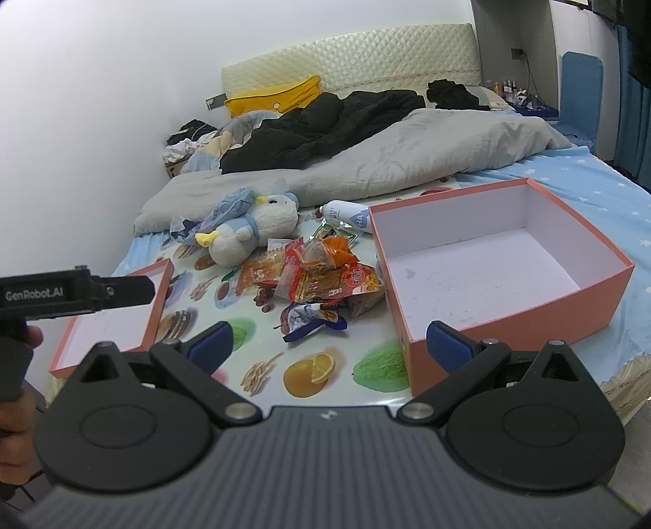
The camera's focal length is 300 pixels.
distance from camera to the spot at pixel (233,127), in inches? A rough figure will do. 59
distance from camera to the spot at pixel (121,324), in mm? 574
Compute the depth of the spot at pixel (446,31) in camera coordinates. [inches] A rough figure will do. 60
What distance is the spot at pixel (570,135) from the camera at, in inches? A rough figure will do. 49
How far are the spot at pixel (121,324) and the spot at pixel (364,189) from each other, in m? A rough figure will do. 0.69
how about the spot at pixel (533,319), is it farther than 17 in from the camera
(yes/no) No
